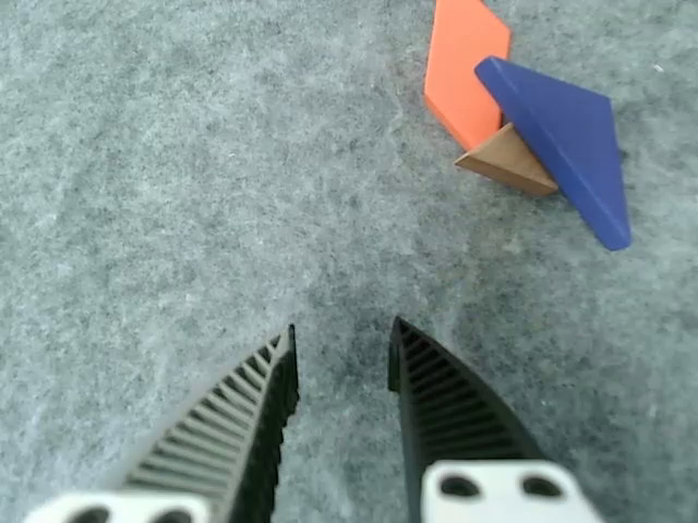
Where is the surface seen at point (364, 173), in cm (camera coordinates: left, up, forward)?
(-0.8, 2.5, 14.9)

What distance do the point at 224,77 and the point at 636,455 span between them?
166mm

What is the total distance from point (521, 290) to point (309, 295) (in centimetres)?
6.2

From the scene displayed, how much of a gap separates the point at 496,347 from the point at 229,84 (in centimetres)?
11.7

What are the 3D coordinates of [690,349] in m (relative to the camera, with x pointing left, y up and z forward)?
(-0.098, -0.026, 0.138)

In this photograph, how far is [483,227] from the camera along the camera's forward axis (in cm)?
14.5

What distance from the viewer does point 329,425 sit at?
5.71 inches

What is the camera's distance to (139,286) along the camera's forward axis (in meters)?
0.15

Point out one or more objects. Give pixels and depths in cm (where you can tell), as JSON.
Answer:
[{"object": "brown triangle", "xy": [507, 163], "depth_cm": 14.3}, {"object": "orange parallelogram", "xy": [458, 60], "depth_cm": 15.5}, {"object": "grey mat", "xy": [165, 163], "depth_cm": 16.0}, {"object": "blue triangle", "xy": [562, 135]}]

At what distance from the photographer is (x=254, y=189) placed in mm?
153

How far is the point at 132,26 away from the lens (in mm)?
167

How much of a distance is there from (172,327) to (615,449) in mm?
132

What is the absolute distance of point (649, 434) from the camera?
13.6 centimetres

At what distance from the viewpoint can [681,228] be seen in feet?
0.47

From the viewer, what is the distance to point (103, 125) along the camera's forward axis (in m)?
0.16
